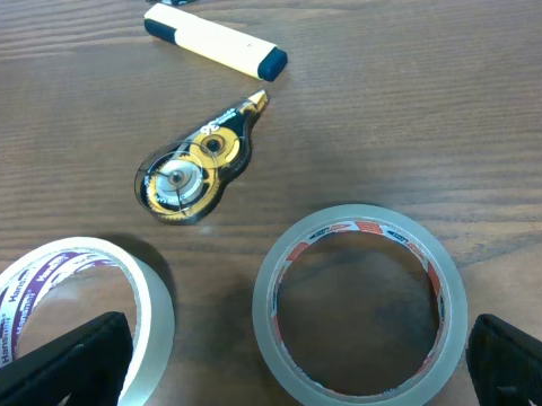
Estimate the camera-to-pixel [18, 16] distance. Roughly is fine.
Around 0.33 m.
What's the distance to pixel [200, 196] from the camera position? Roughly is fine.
Around 0.20 m.
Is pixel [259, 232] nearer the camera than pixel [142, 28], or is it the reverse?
Pixel [259, 232].
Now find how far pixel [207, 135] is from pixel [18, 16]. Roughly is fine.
Around 0.25 m.
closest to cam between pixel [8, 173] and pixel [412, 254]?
Pixel [412, 254].
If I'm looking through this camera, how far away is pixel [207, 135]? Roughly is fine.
Around 0.22 m.
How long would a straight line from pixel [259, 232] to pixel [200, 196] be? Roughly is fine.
Around 0.04 m.
